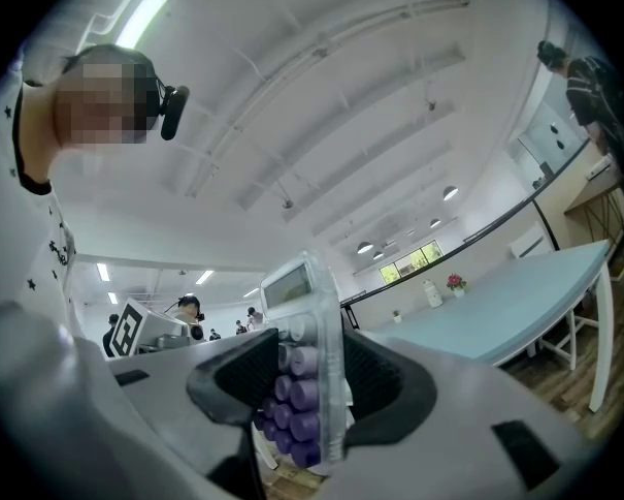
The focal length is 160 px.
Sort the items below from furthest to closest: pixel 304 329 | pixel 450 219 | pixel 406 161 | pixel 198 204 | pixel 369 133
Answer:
pixel 450 219
pixel 406 161
pixel 369 133
pixel 198 204
pixel 304 329

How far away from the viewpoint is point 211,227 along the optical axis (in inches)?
93.83

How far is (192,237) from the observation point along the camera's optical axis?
2.040 m

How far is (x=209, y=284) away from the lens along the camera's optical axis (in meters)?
4.205

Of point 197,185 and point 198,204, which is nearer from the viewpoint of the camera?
point 197,185

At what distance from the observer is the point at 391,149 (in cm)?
312.2

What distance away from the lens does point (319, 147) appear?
8.754 ft

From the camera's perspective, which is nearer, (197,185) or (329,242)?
(197,185)

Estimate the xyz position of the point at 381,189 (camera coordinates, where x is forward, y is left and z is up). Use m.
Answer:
(4.342, -2.109, 1.842)

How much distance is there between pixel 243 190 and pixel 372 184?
3.492 meters

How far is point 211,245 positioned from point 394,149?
14.756 ft

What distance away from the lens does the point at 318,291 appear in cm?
9.9

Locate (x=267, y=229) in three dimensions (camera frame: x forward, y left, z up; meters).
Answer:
(3.562, 1.044, 0.473)

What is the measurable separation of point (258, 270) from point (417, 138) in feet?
16.109

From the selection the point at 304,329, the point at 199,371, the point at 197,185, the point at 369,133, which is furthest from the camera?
the point at 369,133

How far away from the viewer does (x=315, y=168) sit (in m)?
3.168

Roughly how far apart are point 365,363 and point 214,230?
2.916 metres

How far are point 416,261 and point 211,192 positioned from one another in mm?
7011

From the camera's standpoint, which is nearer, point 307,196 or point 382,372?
point 382,372

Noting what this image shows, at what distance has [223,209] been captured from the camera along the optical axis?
2.710 metres

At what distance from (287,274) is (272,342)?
0.048 meters

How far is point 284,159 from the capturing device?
2592 millimetres

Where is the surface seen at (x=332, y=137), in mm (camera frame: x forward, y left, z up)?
(2576, -394, 2136)
